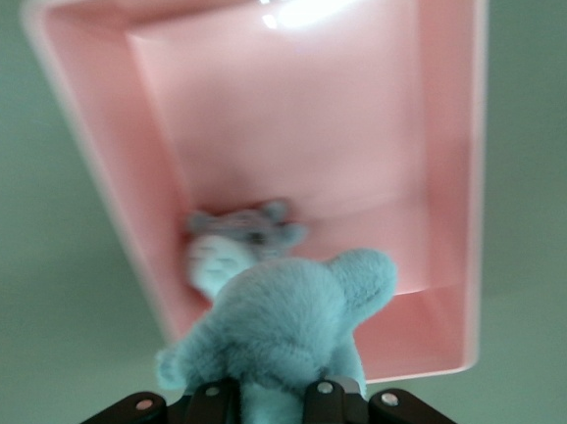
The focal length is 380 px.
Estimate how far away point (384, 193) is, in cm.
35.0
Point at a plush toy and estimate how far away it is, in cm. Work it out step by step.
Pixel: (229, 243)
Opposite edges: (188, 266), (285, 205)
Span in the image = √((285 − 188)² + (266 − 205)²) = 115 px
Physical span ≈ 10.2 cm
Depth = focal length × physical span ÷ span in the image = 380 × 10.2 ÷ 115 = 33.7 cm
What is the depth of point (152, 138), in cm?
30.9
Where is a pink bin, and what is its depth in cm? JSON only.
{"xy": [216, 98], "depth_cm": 31.3}
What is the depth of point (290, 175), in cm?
34.4
